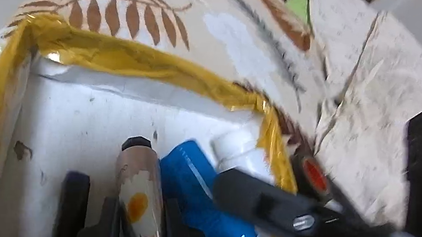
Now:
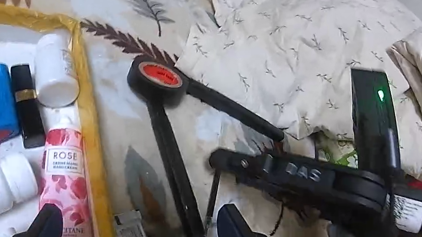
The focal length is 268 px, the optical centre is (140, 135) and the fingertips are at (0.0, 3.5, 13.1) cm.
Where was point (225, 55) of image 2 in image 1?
[350, 149]
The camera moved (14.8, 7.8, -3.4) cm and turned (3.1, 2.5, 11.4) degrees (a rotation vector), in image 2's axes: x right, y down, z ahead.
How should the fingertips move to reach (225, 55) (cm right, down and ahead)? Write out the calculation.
Match in image 1: (350, 149)
Lens distortion: too large to triangulate
Estimated depth ≈ 30.8 cm
Right of the camera ≈ 10.4 cm
Down from the camera ≈ -9.9 cm
From the fingertips = (right, down, depth) - fingertips = (10.4, -9.9, 30.8) - (0.0, 3.5, 13.1) = (10.4, -13.4, 17.7) cm
Is that point where the fingertips would close? no
